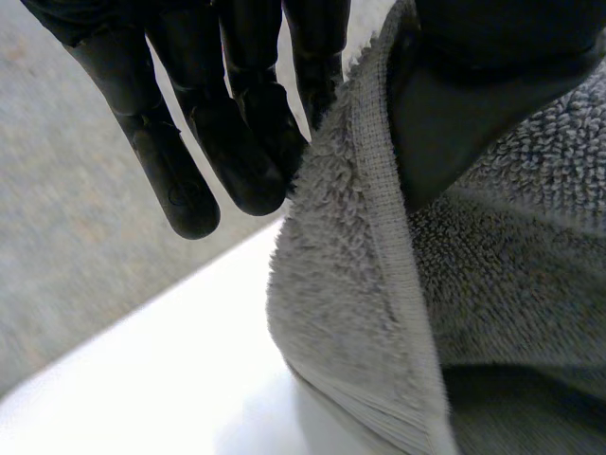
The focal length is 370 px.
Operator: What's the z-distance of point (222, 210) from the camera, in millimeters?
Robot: 667 millimeters.
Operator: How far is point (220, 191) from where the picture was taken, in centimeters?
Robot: 65.7 centimeters.
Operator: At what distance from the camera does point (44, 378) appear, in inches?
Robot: 21.7 inches.
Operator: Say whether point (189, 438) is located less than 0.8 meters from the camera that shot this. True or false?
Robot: True.
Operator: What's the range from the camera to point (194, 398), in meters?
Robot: 0.375 meters.
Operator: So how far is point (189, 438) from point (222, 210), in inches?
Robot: 15.9 inches.
